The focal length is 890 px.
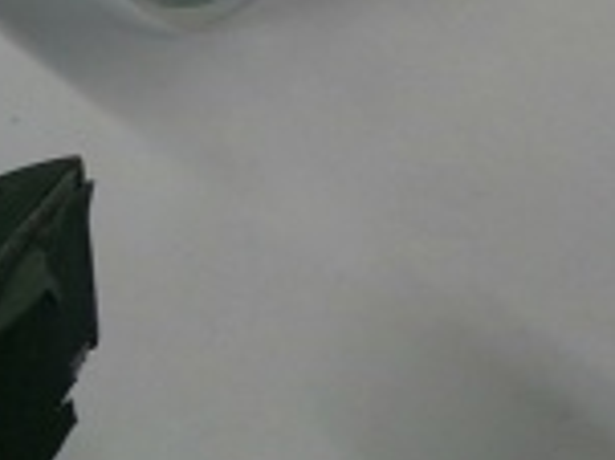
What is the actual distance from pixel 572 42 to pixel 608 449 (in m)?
0.078

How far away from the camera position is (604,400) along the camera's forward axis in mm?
135

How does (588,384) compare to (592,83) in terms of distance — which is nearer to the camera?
(588,384)

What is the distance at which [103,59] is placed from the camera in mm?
179

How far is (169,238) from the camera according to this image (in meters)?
0.158

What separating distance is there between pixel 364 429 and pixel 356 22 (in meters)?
0.081

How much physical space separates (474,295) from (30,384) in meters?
0.084

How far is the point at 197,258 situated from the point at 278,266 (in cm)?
1.4

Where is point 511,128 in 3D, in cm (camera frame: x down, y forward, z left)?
(-1.9, 16.0, -3.7)

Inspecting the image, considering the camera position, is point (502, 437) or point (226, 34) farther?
point (226, 34)

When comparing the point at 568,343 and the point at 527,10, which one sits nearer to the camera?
the point at 568,343

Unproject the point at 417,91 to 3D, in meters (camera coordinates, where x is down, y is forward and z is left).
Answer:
(-0.026, 0.166, -0.021)

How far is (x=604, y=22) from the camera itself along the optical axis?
0.168m

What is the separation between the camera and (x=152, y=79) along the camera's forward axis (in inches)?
6.89

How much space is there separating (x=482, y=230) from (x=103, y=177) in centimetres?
7.0

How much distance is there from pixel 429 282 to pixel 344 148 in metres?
0.031

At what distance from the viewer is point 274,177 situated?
0.161 metres

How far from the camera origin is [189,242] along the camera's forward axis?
0.157 meters

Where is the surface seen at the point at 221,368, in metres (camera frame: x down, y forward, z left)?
(0.022, 0.145, 0.014)

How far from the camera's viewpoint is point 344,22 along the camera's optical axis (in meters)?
0.176

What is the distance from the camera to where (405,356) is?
0.466 ft
